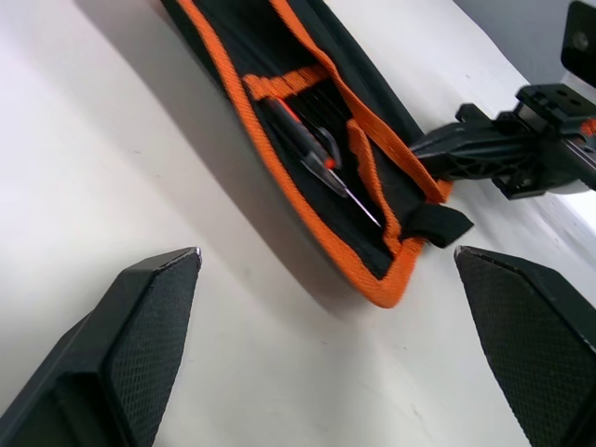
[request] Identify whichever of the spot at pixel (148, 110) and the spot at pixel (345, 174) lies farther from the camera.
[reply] the spot at pixel (345, 174)
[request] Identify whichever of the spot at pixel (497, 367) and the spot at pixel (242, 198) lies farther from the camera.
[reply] the spot at pixel (242, 198)
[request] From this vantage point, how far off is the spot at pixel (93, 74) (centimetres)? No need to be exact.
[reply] about 13 centimeters
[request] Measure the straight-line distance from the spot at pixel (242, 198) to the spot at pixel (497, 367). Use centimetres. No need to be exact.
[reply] about 9 centimeters
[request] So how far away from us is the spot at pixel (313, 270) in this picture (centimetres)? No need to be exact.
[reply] about 13 centimeters
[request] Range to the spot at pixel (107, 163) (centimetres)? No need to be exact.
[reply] about 11 centimeters
